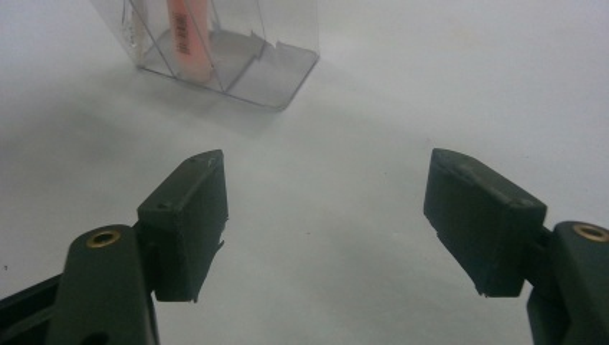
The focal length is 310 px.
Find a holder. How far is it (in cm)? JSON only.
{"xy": [236, 46], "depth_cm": 16.1}
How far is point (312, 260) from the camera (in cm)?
14.3
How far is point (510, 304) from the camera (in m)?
0.127
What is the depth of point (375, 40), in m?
0.220
